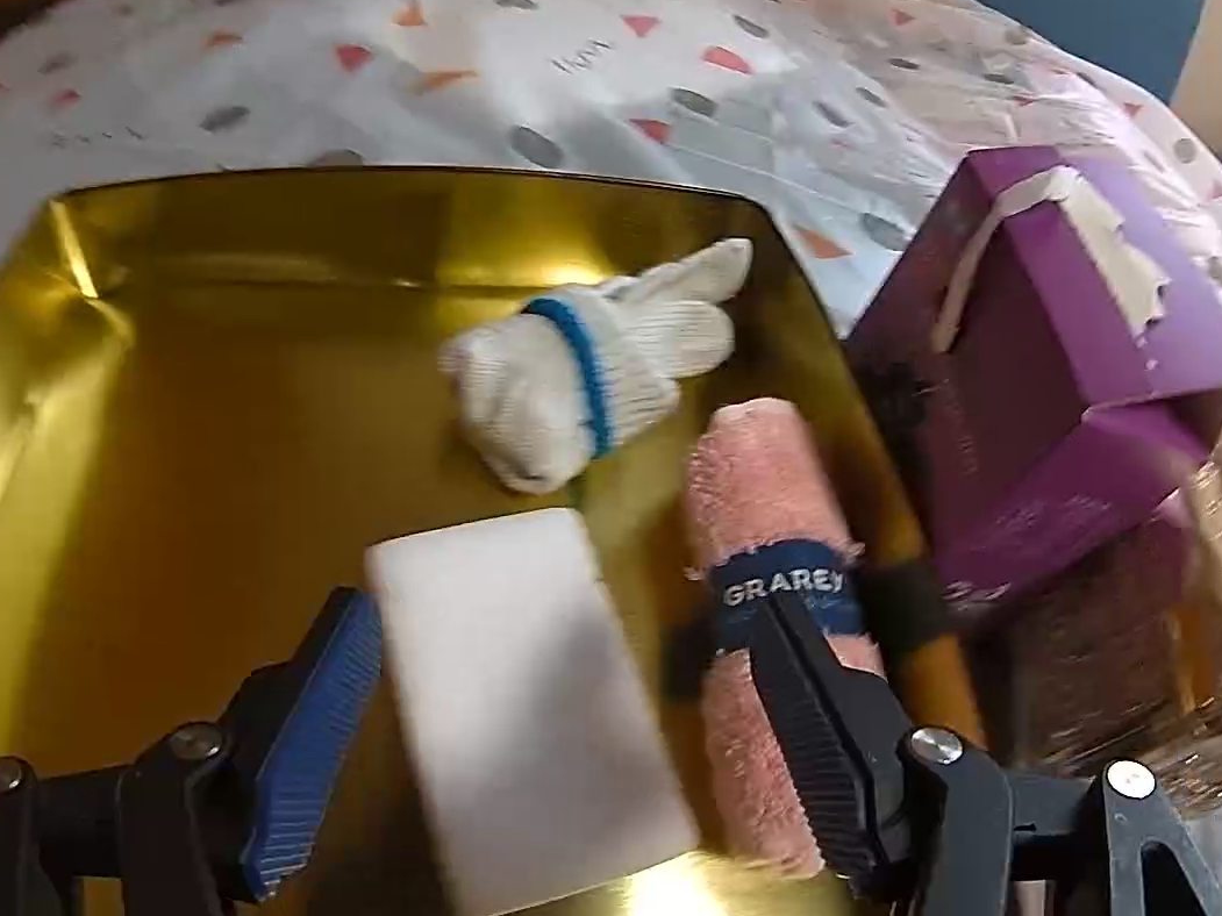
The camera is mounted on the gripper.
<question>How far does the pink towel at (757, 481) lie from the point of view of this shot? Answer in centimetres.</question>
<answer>18.7 cm from the camera.</answer>
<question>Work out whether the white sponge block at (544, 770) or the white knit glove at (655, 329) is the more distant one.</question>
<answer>Looks like the white knit glove.</answer>
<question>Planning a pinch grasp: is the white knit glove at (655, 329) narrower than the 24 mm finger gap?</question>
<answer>No</answer>
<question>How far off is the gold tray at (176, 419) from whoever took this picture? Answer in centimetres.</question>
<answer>About 21.9 cm.</answer>
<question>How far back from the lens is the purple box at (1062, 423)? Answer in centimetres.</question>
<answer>Maybe 12.7 cm.</answer>
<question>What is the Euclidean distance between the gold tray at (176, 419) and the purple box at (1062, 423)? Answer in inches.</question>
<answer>It's about 10.1 in.</answer>
